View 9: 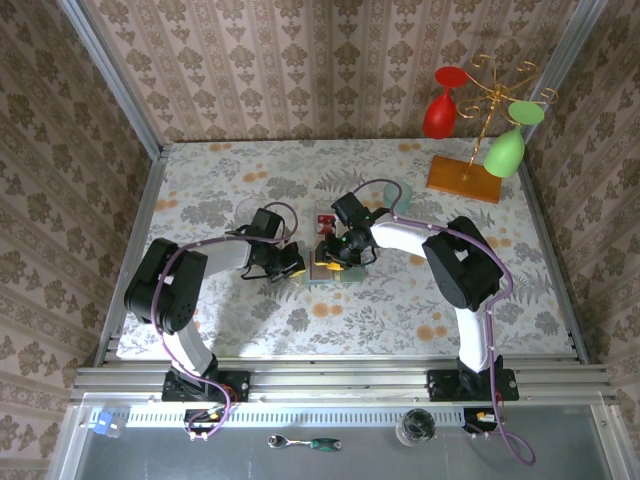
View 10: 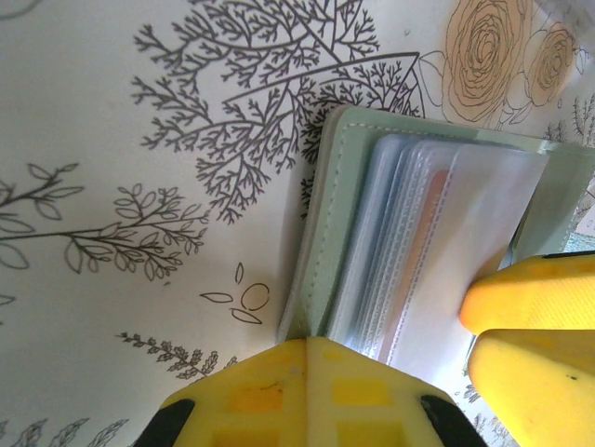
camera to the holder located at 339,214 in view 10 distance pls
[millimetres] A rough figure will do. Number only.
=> 82
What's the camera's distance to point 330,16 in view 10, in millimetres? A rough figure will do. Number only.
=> 68
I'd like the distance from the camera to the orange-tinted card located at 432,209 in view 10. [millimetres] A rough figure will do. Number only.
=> 91
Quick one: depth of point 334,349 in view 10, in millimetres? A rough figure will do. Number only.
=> 83
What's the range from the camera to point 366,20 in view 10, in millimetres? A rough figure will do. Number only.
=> 73
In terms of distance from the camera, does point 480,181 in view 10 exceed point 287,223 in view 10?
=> yep
